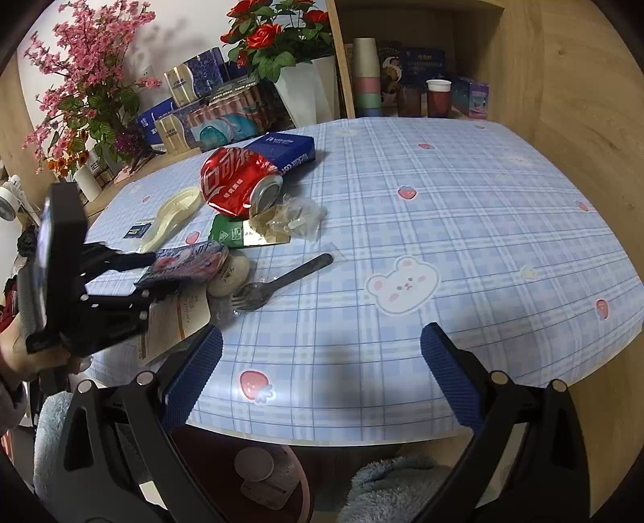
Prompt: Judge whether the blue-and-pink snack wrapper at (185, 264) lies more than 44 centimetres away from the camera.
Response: no

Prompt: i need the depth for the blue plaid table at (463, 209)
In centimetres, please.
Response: 26.2

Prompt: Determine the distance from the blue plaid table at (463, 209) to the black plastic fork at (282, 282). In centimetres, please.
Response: 22.6

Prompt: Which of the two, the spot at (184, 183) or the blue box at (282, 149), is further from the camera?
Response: spot at (184, 183)

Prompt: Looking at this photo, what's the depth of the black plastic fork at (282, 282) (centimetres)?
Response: 23.5

